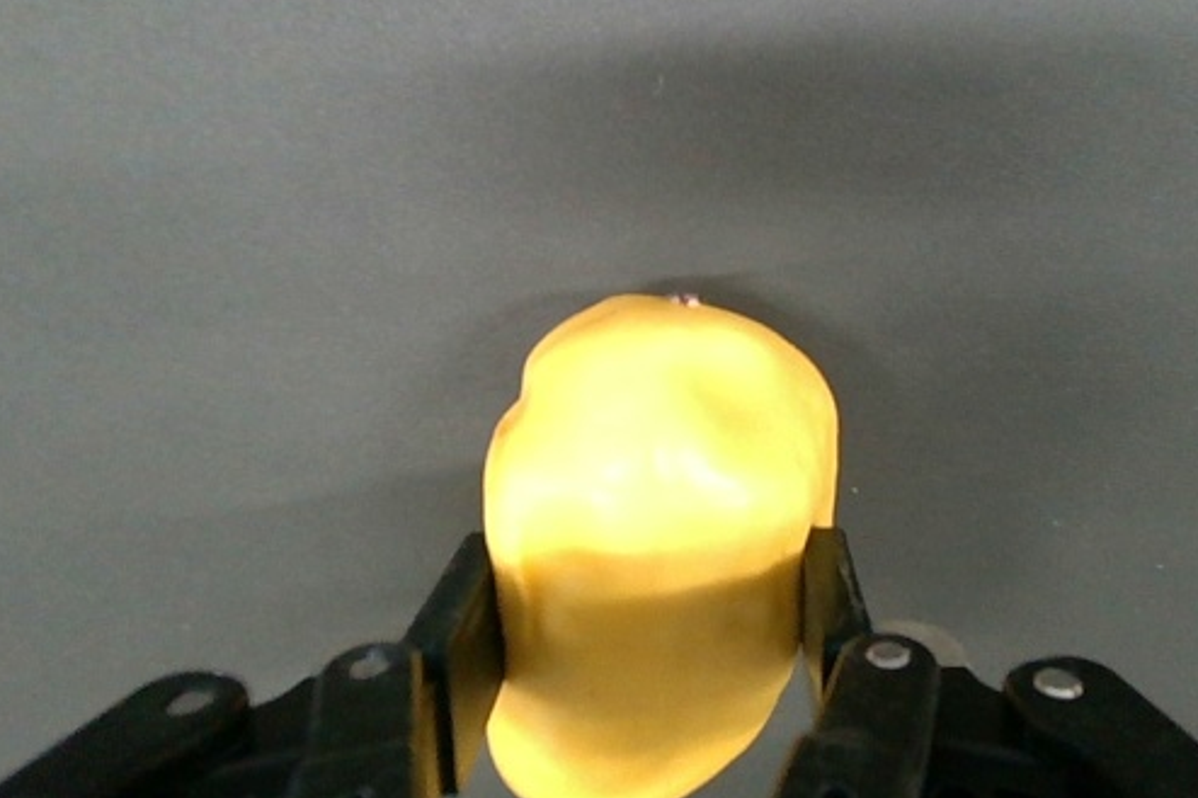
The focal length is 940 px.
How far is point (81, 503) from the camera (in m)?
0.182
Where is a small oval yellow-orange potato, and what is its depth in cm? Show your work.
Pixel: (663, 459)
Edge pixels: (493, 562), (799, 562)
Span in the image = 799 − 493 = 306 px
Real span ≈ 4.5 cm
Distance = focal length × real span ÷ span in the image = 940 × 4.5 ÷ 306 = 13.8 cm
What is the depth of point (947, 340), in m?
0.183
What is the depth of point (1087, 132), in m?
0.171
